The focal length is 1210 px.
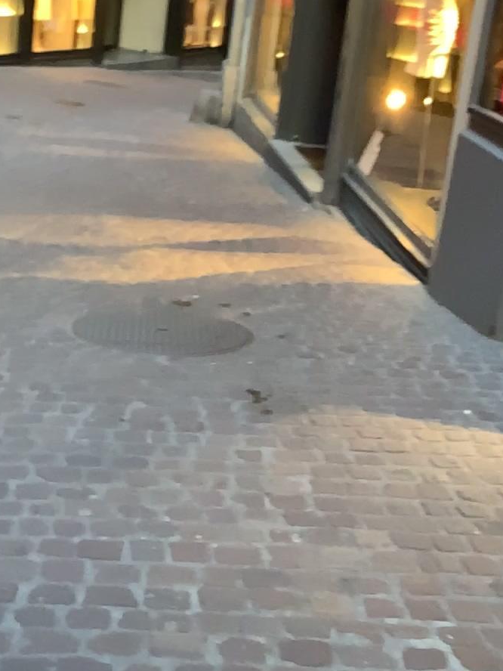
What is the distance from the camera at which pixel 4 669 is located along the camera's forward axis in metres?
2.26

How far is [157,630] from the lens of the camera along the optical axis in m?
2.44

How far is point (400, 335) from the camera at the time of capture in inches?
193

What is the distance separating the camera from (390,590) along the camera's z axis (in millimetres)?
2707

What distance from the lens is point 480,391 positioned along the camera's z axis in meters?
4.25

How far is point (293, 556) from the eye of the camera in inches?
111

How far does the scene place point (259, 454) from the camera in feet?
11.3
